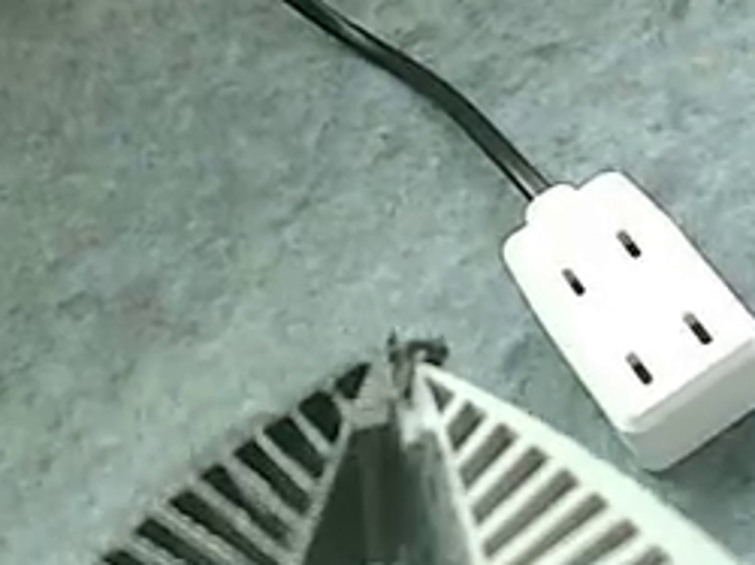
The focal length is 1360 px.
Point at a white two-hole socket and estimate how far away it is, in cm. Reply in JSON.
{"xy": [662, 342], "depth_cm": 23.0}
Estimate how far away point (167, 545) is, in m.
0.10
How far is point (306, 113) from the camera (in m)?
0.32
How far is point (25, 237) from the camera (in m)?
0.33
